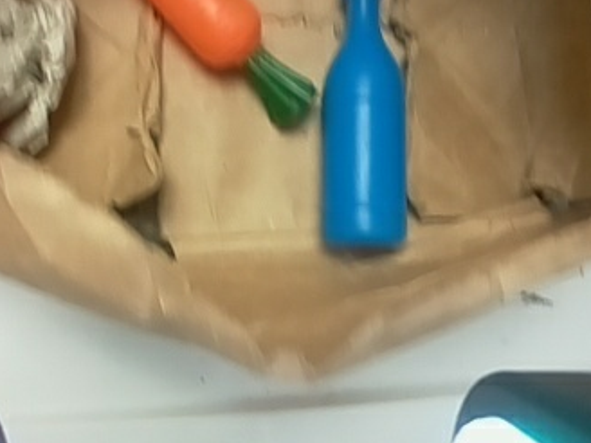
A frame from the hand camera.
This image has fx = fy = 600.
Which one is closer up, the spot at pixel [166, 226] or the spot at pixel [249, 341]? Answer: The spot at pixel [249, 341] is closest.
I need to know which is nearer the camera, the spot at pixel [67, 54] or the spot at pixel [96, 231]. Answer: Pretty sure it's the spot at pixel [96, 231].
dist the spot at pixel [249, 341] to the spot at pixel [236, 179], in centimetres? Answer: About 13.8 centimeters, straight-line.
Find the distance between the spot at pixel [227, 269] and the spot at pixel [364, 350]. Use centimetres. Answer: Looks like 12.5 centimeters.
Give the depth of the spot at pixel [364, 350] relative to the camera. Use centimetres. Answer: The camera is 11.9 centimeters from the spot at pixel [364, 350].
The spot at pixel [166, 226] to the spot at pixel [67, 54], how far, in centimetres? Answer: Straight line: 7.6 centimeters.
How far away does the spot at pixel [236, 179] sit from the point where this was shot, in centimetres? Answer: Roughly 24.4 centimeters.
